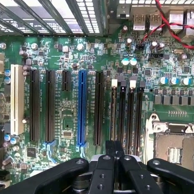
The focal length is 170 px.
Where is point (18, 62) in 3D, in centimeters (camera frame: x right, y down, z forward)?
(-10.1, -4.3, 21.4)

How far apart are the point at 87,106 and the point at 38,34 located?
10.7cm

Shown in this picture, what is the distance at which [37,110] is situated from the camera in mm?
212

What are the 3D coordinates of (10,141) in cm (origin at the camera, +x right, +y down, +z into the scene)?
(-11.1, 5.7, 21.5)

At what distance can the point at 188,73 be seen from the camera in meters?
0.196

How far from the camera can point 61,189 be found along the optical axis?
0.300 feet

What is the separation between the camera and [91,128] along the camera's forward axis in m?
0.210

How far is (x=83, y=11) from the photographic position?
0.137 metres

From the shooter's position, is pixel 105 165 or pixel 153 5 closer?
pixel 105 165

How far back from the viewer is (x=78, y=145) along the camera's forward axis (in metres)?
0.202

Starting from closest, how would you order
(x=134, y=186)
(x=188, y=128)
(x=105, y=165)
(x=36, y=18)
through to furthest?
(x=134, y=186) < (x=105, y=165) < (x=36, y=18) < (x=188, y=128)

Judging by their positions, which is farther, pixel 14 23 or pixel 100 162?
pixel 14 23

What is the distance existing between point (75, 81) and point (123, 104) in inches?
2.58

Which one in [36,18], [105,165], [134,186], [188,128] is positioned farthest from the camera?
[188,128]

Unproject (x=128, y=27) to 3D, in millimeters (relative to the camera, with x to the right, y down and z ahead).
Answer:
(37, -83, 199)

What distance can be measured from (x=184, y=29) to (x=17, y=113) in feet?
0.688

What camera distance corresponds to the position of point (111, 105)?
0.204m

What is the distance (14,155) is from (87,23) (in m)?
0.190

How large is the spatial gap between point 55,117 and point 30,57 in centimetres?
8.3

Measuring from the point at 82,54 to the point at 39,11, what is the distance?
0.073m

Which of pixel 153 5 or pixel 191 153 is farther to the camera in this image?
pixel 191 153

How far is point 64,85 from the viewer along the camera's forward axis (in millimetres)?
201

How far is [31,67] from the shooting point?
21.3 centimetres
